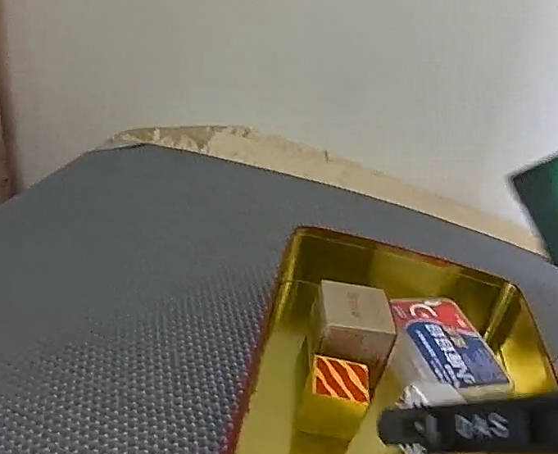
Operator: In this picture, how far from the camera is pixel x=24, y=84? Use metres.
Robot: 0.737 m
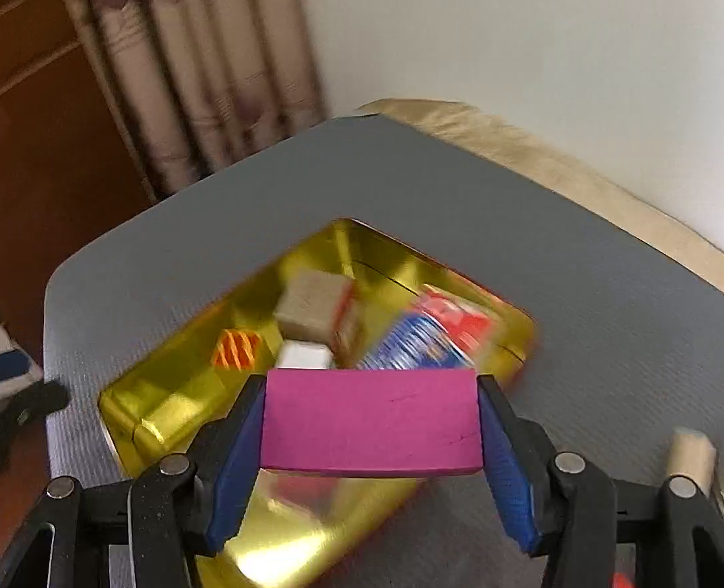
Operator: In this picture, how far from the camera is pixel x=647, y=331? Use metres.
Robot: 0.248 m
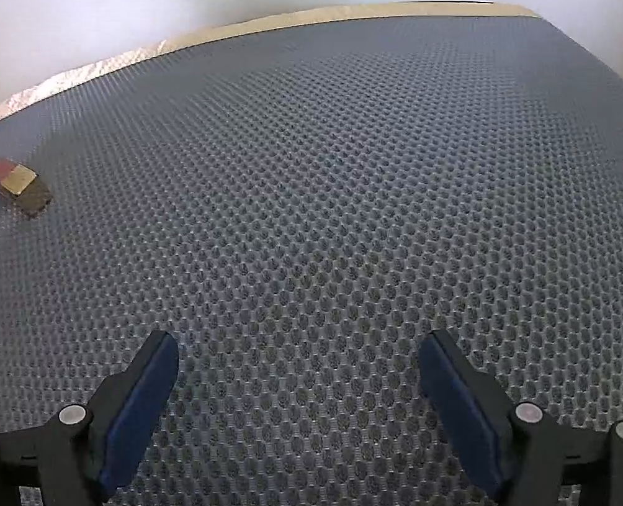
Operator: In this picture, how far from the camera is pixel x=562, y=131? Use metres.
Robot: 0.202 m
